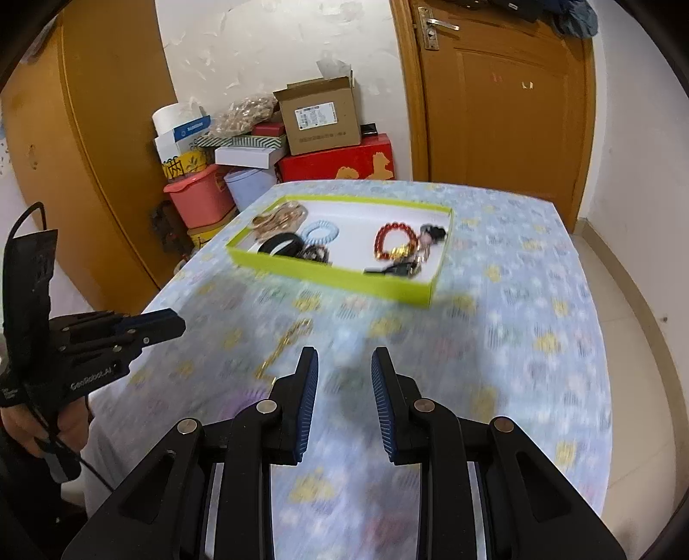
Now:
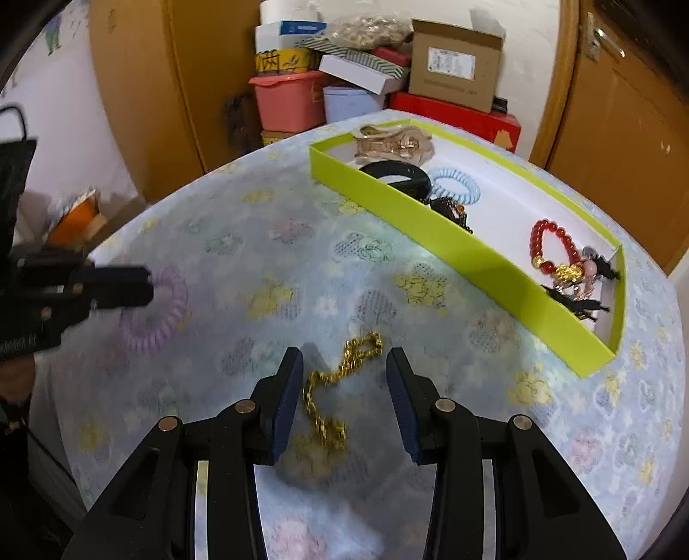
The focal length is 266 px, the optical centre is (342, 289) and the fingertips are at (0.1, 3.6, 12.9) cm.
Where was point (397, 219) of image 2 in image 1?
[286, 272]
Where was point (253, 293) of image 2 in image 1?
[223, 339]
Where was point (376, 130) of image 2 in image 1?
[262, 217]
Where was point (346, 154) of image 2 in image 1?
[250, 241]
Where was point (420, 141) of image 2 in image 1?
[292, 212]
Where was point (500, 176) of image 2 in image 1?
[352, 209]
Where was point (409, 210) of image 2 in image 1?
[290, 266]
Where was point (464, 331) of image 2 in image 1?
[332, 314]
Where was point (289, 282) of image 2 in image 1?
[239, 327]
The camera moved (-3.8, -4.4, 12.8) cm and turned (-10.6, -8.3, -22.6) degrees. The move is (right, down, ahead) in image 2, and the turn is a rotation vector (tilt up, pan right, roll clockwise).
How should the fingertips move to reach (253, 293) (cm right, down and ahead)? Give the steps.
Same point in image 1: (223, 339)
Lens distortion: small
Corrected for the turn = (223, 339) rotated by (10.6, 8.3, 22.6) degrees = (266, 250)
Parallax in y = 250 - 293 = -43 px
Pixels from centre = 250 - 289 = -39 px
Depth = (focal length * move down - pixels from centre * move ahead) / parallax = (266 * (-4.4) - (-39) * 12.8) / (-43) = (-1170.4 - (-499.2)) / (-43) = -671.2 / (-43) = 15.6 cm
Right of the camera: about -5.4 cm
Down from the camera: about 0.3 cm
From the fingertips = (right, down, depth) - fingertips = (-5.4, 0.3, 15.6) - (0.1, 3.6, 12.9) = (-5.5, -3.3, 2.7) cm
Between the fingers? no
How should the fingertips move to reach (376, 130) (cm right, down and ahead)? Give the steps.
Same point in image 1: (262, 217)
Lens distortion: too large to triangulate
Depth: about 23.1 cm
Right of the camera: about 3.4 cm
Down from the camera: about -15.9 cm
From the fingertips = (right, down, depth) - fingertips = (3.4, -15.9, 23.1) - (0.1, 3.6, 12.9) = (3.3, -19.5, 10.2) cm
Between the fingers? no
